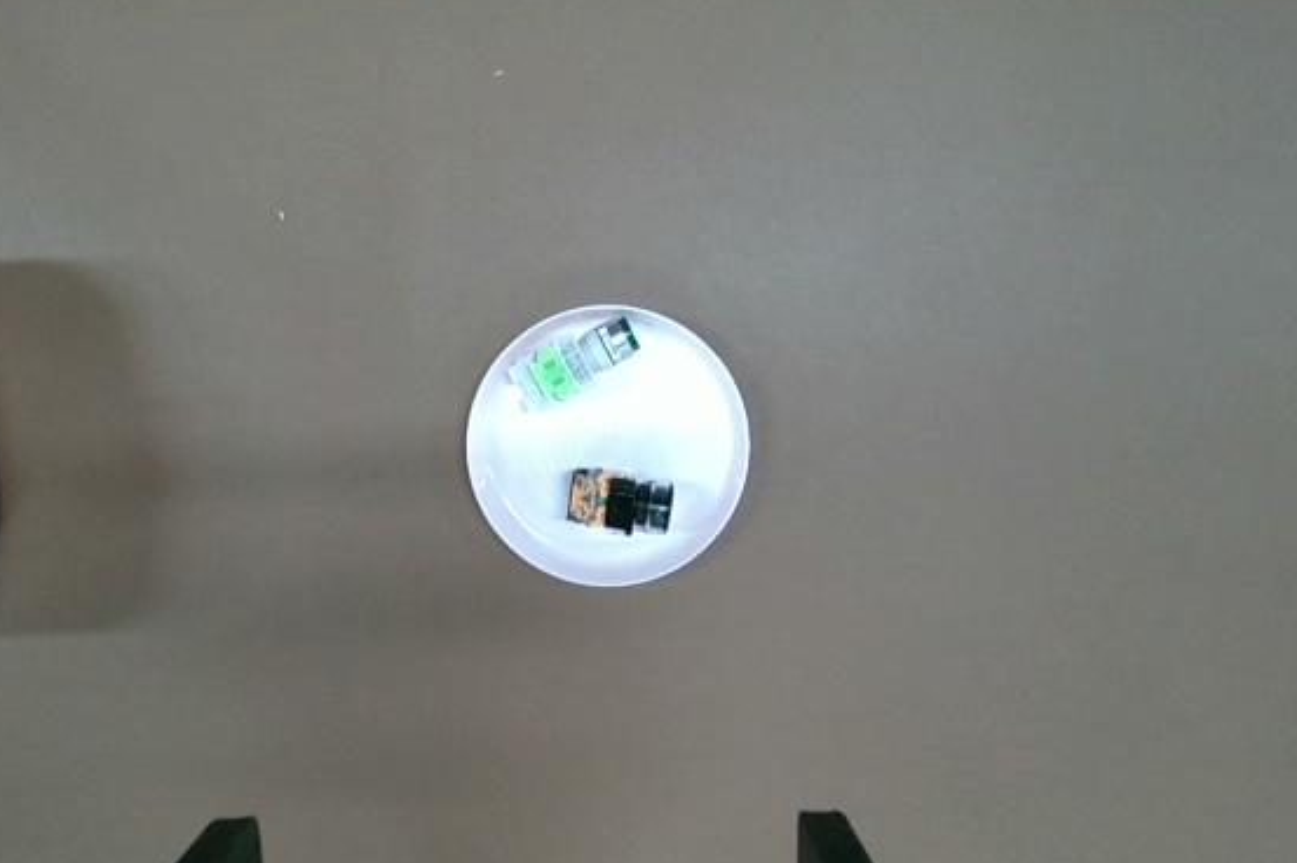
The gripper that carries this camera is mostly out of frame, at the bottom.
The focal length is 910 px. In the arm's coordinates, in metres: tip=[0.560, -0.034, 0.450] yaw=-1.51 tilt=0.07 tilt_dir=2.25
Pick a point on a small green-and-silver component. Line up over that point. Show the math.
Small green-and-silver component: at (578, 362)
Going straight down, the gripper lands at: (606, 485)
Gap right in the image ≈ -0.017 m
Gap up in the image ≈ 0.080 m
Image right, in the arm's axes = (cos(yaw), sin(yaw)) = (cos(-1.51), sin(-1.51)) = (0.061, -0.998)
Image up, in the arm's axes = (-sin(yaw), cos(yaw)) = (0.998, 0.061)
Move = gap right × image right + gap up × image up = -0.017 × (0.061, -0.998) + 0.080 × (0.998, 0.061) = (0.079, 0.022) m
Target = tip + move = (0.560, -0.034) + (0.079, 0.022) = (0.639, -0.012) m
Distance to move = √(0.079² + 0.022²) = 0.082 m
Lined up before moving (within 0.02 m)? 0.082 ≥ 0.02, so no
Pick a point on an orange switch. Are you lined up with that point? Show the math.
Orange switch: at (618, 500)
Going straight down, the gripper lands at: (606, 485)
Gap right in the image ≈ 0.007 m
Gap up in the image ≈ -0.009 m
Image right, in the arm's axes = (cos(yaw), sin(yaw)) = (cos(-1.51), sin(-1.51)) = (0.061, -0.998)
Image up, in the arm's axes = (-sin(yaw), cos(yaw)) = (0.998, 0.061)
Move = gap right × image right + gap up × image up = 0.007 × (0.061, -0.998) + (-0.009) × (0.998, 0.061) = (-0.009, -0.008) m
Target = tip + move = (0.560, -0.034) + (-0.009, -0.008) = (0.551, -0.042) m
Distance to move = √((-0.009)² + (-0.008)²) = 0.012 m
Lined up (within 0.02 m)? 0.012 < 0.02, so yes
